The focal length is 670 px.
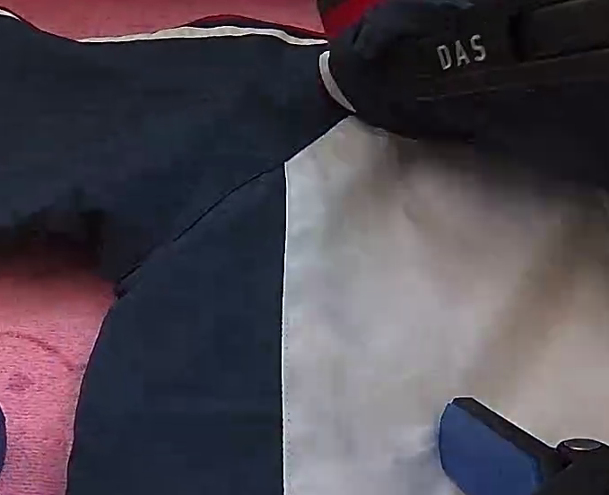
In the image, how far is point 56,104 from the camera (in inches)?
10.72

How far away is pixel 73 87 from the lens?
10.92 inches

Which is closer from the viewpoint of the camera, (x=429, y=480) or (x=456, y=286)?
(x=429, y=480)

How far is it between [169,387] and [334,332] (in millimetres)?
46

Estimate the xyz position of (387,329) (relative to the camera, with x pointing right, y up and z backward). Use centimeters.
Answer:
(2.2, -2.1, -17.4)

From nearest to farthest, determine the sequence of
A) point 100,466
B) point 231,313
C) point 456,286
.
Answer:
point 100,466 → point 231,313 → point 456,286

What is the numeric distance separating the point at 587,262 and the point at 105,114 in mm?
193

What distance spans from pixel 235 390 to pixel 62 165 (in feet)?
0.401

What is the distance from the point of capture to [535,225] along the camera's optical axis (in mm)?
220

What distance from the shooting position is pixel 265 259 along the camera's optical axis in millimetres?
190

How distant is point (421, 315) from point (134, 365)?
7.8 centimetres

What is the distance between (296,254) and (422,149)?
3.27 inches

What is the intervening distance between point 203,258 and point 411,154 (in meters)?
0.102

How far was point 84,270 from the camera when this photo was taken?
0.197 m

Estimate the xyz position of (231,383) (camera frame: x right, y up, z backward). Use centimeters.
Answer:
(-1.6, -3.1, -15.1)

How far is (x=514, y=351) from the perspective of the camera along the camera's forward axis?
173 millimetres

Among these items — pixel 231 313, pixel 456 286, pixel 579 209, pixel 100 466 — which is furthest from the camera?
pixel 579 209

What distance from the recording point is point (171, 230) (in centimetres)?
19.1

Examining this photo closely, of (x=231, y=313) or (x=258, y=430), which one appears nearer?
(x=258, y=430)

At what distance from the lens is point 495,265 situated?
0.202 m

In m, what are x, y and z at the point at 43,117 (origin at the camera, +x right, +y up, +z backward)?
(-0.109, 0.055, -0.265)

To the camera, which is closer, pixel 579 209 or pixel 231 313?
pixel 231 313

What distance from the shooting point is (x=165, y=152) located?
23.2cm
